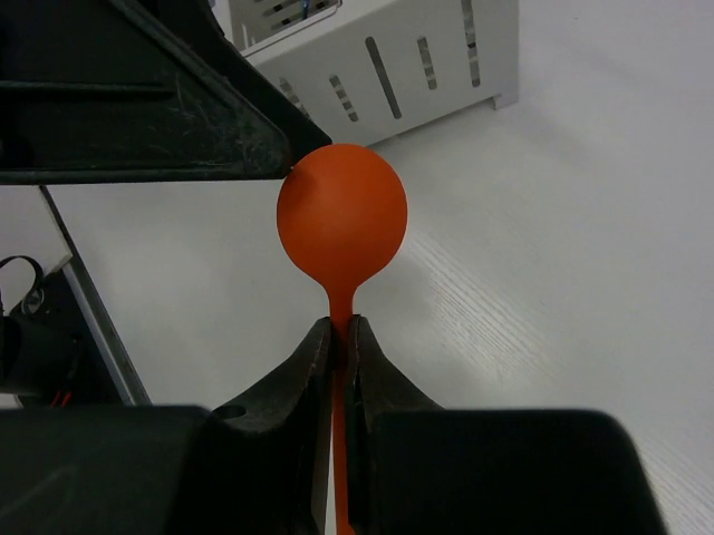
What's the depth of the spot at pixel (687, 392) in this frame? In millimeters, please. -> I'd say 251 millimeters.
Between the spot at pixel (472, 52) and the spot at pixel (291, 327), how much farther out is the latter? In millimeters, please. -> 53 millimeters farther.
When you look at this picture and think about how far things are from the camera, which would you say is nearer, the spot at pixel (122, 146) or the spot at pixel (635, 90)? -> Going with the spot at pixel (122, 146).
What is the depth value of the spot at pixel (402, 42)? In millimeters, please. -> It's roughly 278 millimeters from the lens.
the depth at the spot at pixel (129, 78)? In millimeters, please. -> It's 114 millimeters away.
